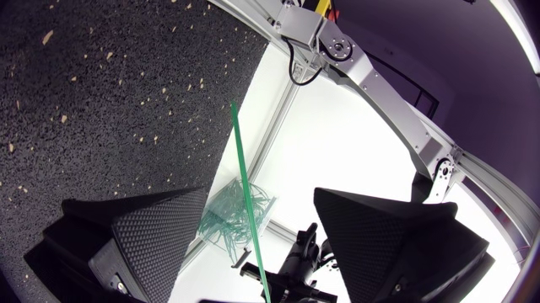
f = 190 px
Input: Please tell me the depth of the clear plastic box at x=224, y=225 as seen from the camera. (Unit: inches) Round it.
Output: about 19 in
